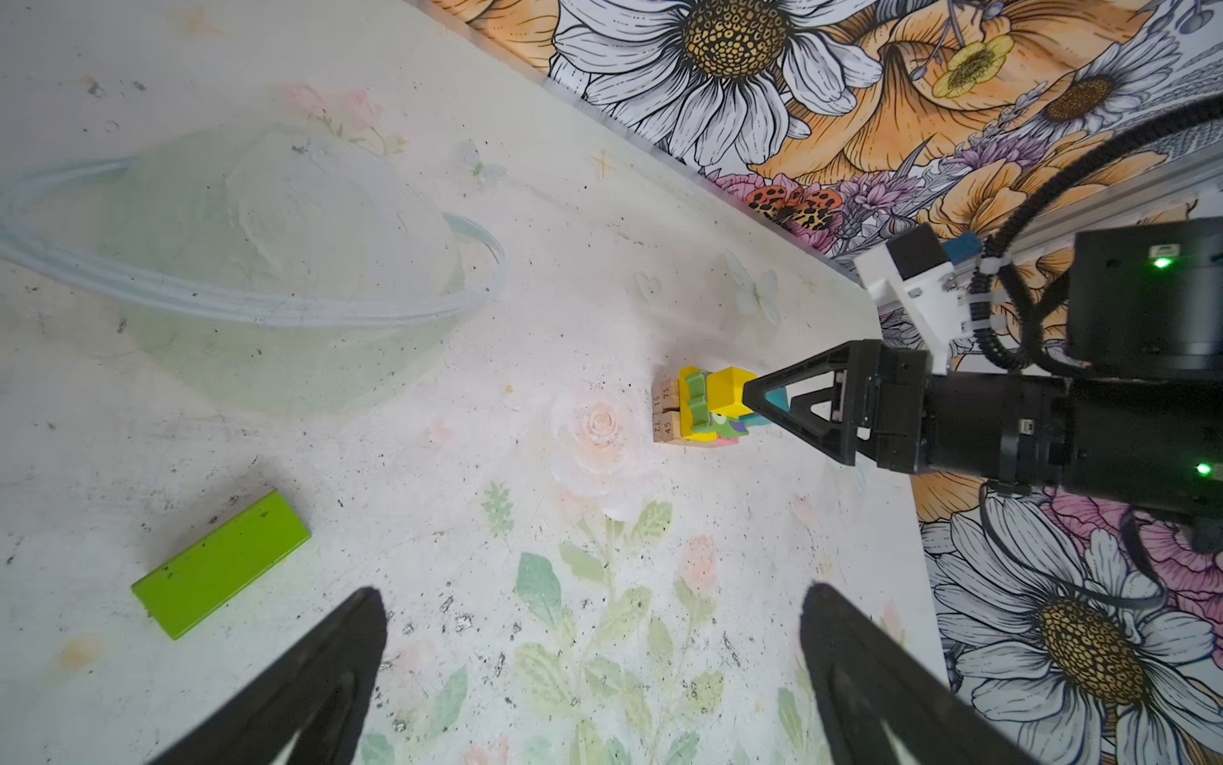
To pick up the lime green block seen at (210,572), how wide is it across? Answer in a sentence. I'd say 2.9 cm.
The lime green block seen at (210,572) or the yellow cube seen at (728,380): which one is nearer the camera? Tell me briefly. the lime green block
